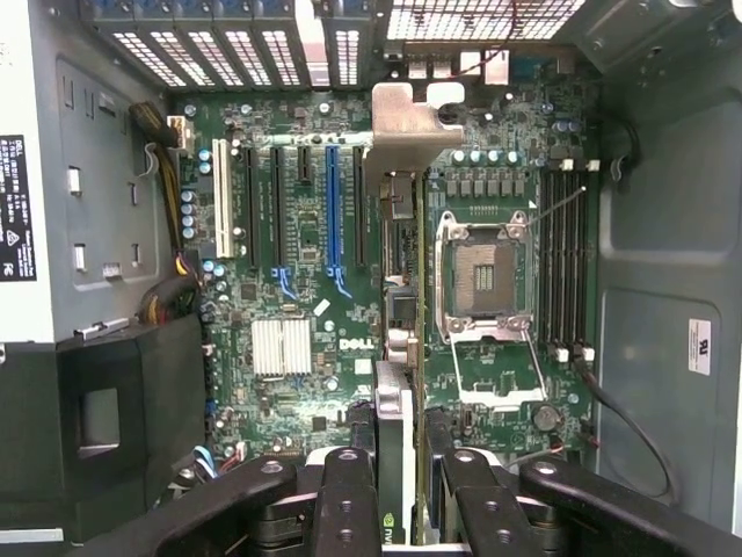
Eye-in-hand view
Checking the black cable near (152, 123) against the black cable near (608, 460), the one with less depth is the black cable near (152, 123).
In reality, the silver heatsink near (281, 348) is 4.4 cm wide.
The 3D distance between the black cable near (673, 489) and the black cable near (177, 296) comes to 32.7 cm.
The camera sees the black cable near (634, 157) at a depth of 31.4 cm.
